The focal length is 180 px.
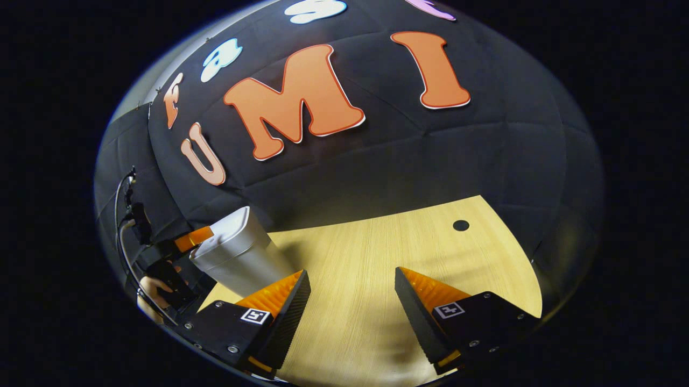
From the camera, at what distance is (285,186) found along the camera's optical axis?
0.579m

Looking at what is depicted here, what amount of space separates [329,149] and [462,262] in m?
0.519

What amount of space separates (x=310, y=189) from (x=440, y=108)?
0.486m

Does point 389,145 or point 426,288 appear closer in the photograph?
point 426,288

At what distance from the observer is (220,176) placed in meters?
0.563

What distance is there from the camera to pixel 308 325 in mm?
352

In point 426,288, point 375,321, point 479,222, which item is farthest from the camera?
point 479,222

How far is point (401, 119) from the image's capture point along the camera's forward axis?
38.2cm

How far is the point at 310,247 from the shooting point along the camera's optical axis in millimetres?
649

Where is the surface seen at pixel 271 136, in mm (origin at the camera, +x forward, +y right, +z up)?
(448, -219, 206)

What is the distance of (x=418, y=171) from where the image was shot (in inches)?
19.06

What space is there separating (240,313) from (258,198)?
2.104ft

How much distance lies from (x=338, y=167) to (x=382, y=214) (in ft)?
0.873

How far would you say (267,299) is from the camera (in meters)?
0.091

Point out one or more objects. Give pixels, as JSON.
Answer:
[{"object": "bin", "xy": [237, 258]}]

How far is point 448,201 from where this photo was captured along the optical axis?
1.825ft

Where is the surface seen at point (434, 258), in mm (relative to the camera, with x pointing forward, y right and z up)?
(419, 253, -197)
